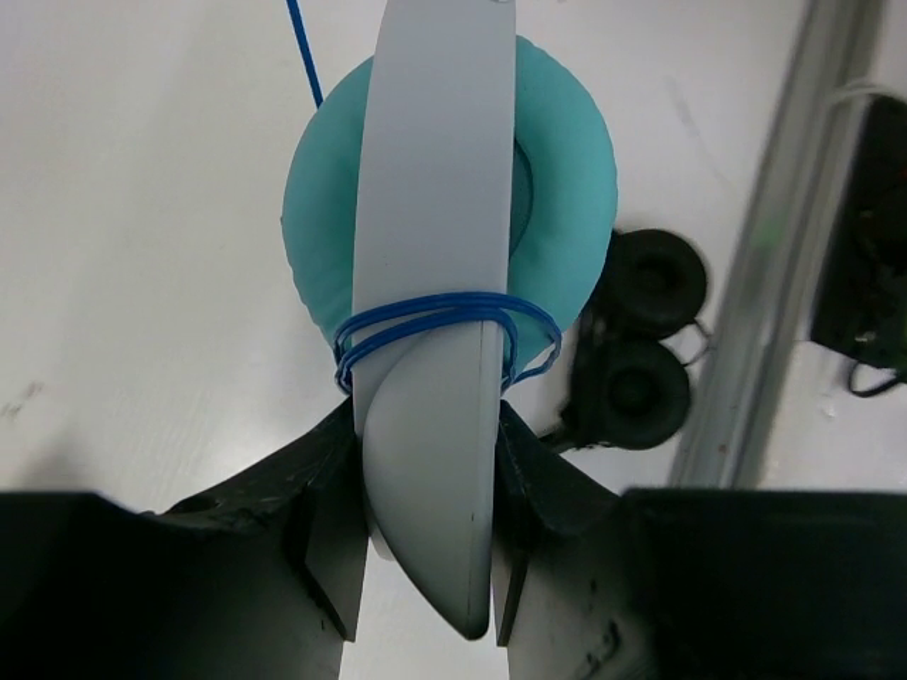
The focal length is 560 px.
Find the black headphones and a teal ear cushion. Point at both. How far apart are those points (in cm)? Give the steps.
Black headphones: pixel (631, 397), depth ~ 33.3 cm
Teal ear cushion: pixel (561, 133), depth ~ 13.4 cm
Difference across the image ~ 11.5 cm
Depth difference = 33.3 - 13.4 = 19.9 cm
Straight-line distance = sqrt(difference across the image**2 + depth difference**2) = sqrt(11.5**2 + 19.9**2) = 23.0 cm
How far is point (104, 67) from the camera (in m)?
0.313
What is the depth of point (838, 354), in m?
0.403
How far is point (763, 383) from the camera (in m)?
0.398
